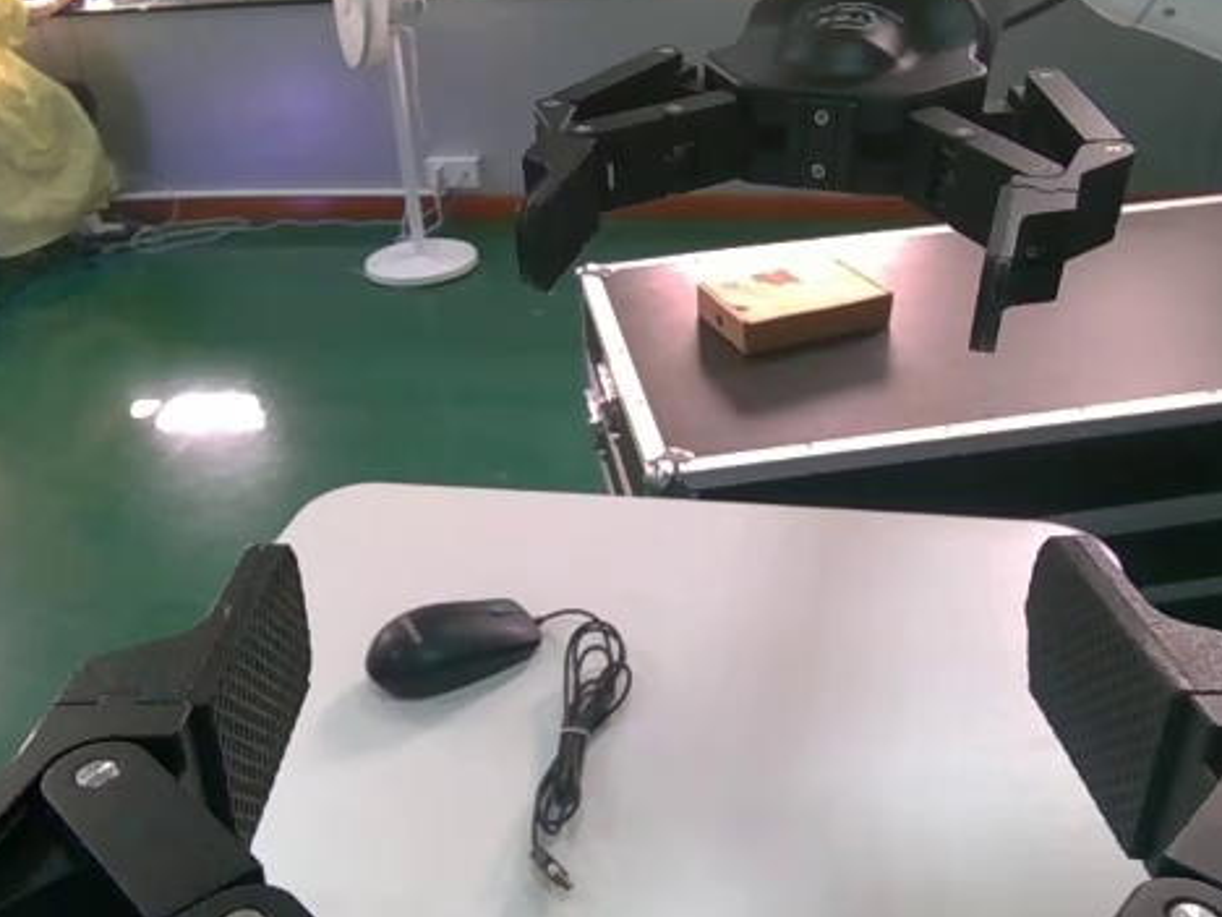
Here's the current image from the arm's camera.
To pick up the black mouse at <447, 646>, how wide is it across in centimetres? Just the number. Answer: 5.3
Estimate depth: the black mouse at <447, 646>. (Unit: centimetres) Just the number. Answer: 68.7
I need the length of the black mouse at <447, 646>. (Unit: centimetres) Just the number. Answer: 10.7
